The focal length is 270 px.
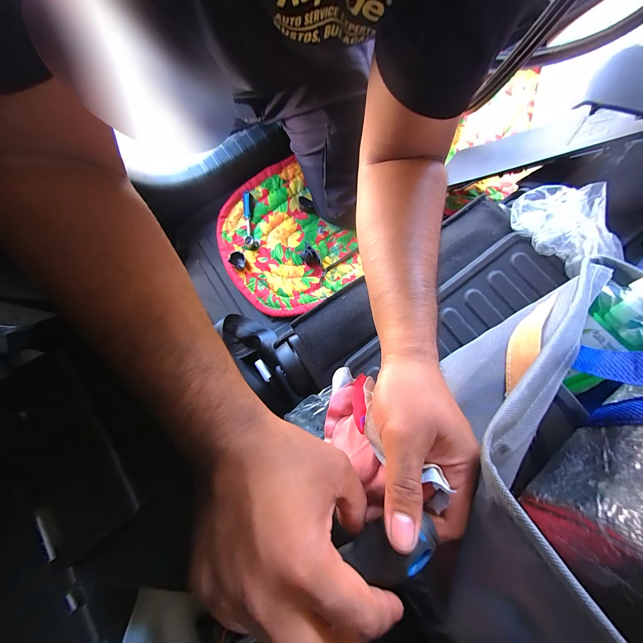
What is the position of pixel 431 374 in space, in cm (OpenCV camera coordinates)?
(8.3, 4.0, 20.5)

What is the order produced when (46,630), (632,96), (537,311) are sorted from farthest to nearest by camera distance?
(632,96) > (537,311) > (46,630)

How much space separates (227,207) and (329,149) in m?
0.29

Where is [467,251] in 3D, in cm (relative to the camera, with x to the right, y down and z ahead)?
(23.5, -11.3, 43.6)

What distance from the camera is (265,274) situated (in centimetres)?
61.9

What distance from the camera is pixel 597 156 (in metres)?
0.48

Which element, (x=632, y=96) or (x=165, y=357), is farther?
(x=632, y=96)

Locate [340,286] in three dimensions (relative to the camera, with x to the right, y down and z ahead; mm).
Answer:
(43, -78, 601)

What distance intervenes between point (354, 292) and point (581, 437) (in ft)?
0.98

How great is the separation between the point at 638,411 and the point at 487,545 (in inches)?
5.13

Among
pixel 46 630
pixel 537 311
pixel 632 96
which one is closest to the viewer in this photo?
pixel 46 630

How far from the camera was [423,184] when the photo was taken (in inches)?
10.89

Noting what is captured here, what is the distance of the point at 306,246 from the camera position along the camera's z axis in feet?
1.99

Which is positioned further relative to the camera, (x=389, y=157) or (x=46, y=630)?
(x=389, y=157)

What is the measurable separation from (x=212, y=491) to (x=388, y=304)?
0.19 m

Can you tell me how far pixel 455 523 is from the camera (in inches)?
6.98

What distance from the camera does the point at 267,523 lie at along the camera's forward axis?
136 mm

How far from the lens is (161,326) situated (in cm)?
17.5

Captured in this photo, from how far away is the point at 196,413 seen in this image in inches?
6.52

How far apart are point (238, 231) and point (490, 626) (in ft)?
2.26

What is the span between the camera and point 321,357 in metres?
0.40

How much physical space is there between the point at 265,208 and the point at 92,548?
0.64m
